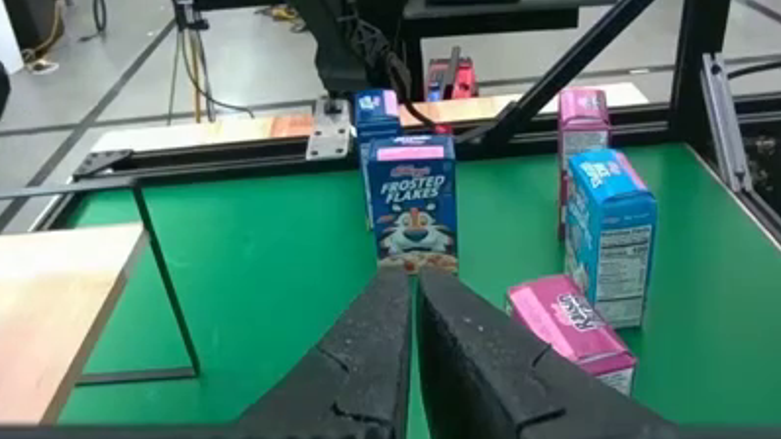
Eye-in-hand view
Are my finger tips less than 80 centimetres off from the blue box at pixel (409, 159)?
yep
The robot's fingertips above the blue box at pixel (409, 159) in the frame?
nope
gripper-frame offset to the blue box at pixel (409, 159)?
3.2 centimetres to the right, then 10.4 centimetres down, then 39.8 centimetres forward
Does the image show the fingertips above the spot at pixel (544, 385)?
yep
